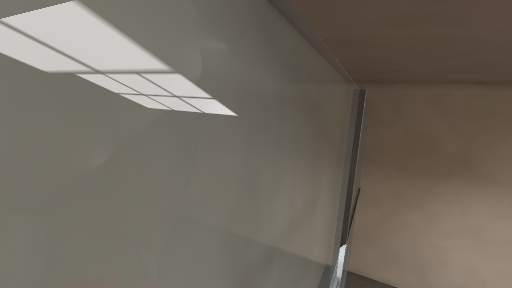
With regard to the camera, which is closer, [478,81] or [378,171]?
[478,81]

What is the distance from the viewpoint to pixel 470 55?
55.30 inches

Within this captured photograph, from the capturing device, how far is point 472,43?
118.4 centimetres

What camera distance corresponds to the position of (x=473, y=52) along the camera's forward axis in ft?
4.393

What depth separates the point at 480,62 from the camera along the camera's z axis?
5.107 ft

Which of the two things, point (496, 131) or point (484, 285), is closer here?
point (496, 131)

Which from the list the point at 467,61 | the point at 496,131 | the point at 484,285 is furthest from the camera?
the point at 484,285

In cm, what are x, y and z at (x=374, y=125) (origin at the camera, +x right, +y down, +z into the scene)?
(147.9, -23.1, 298.6)

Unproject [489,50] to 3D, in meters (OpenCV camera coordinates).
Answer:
(1.251, -0.501, 1.282)

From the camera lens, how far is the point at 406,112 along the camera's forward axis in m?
2.818

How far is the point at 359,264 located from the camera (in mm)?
3253

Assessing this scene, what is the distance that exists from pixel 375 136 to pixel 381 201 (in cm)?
83.3

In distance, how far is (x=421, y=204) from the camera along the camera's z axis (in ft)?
9.350

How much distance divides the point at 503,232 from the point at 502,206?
28.3 centimetres

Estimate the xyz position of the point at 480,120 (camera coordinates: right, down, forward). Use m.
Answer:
(2.371, -0.248, 2.526)

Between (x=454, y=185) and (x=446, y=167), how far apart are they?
8.49 inches

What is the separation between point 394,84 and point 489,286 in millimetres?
2473

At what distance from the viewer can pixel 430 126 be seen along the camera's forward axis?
2728 mm

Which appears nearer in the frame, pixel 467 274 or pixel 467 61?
pixel 467 61

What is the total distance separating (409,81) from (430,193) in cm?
132.7

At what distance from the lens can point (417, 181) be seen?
9.328 feet

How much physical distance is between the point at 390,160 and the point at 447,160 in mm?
560

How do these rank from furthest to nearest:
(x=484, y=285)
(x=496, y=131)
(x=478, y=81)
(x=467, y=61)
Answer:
(x=484, y=285), (x=496, y=131), (x=478, y=81), (x=467, y=61)
